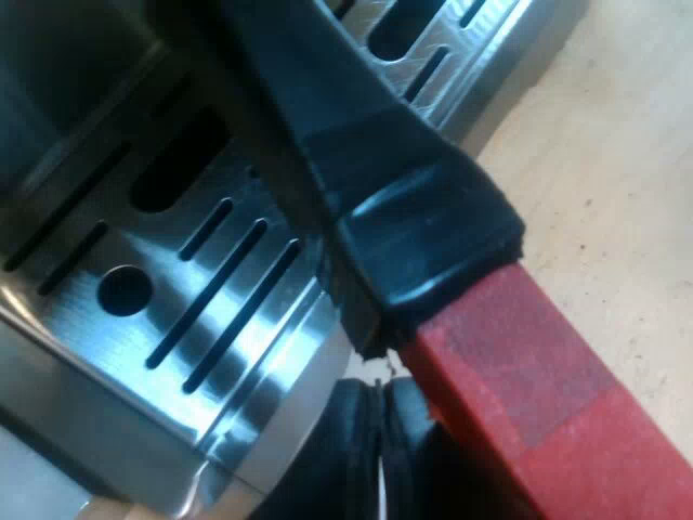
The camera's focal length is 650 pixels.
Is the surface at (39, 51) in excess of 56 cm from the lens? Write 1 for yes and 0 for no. 0
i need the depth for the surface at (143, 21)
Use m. 0.27 m.
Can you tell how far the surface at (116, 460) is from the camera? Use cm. 22 cm.
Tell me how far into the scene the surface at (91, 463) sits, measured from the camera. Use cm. 22 cm.
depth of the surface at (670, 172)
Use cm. 34 cm.
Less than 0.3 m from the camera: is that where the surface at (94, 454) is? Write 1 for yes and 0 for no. 1
